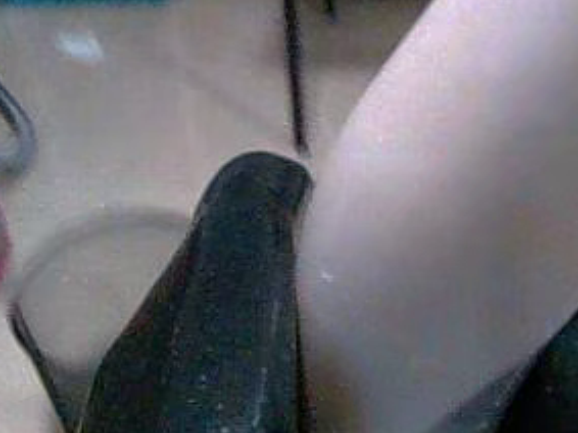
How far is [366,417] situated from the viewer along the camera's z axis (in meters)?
0.069

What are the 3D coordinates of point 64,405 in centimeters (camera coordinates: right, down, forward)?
(-23.2, 19.2, 89.4)

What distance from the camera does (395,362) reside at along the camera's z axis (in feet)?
0.215

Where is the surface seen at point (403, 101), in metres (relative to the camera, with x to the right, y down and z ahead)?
(0.009, -0.009, 0.061)

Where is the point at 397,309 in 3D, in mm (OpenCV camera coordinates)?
(8, 7, 63)

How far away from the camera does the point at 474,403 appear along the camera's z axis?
0.066 metres

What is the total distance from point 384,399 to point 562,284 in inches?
0.67

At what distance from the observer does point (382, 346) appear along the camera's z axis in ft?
0.213

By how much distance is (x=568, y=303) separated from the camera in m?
0.062

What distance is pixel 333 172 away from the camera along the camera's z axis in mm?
67

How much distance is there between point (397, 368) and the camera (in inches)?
2.59

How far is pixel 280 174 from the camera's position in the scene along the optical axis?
0.258 ft

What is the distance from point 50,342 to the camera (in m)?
0.948
